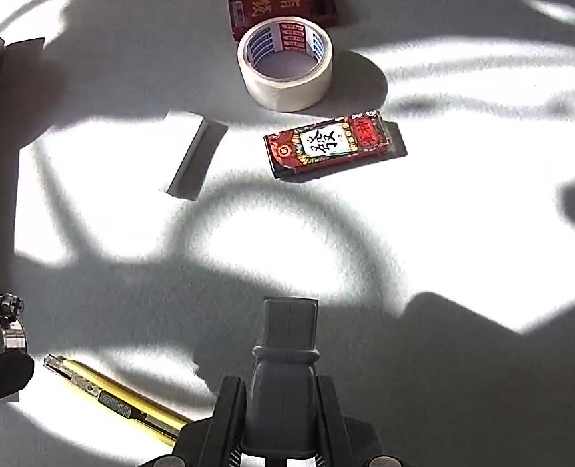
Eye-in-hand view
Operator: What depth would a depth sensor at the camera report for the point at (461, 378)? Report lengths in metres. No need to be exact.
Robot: 0.20 meters
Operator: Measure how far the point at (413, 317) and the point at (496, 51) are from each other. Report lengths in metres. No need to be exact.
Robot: 0.19 meters
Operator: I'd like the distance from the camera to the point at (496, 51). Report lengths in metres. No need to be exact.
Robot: 0.24 meters
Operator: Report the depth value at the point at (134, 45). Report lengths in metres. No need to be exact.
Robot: 0.26 meters
